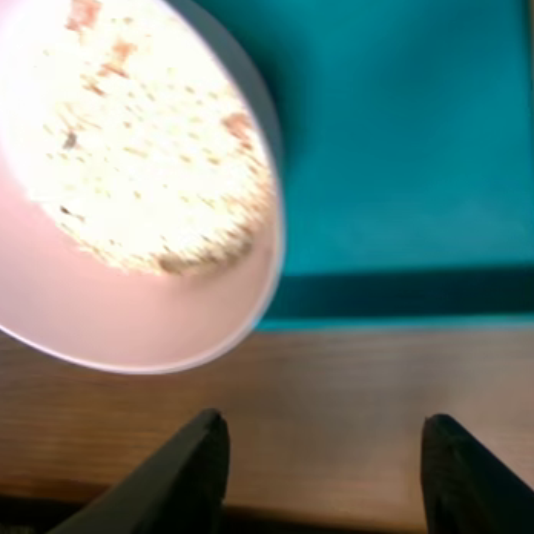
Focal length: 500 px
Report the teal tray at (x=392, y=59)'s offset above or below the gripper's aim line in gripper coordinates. Up 2.4 inches
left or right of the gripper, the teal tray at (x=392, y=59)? Right
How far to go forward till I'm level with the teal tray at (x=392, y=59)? 3.1 inches
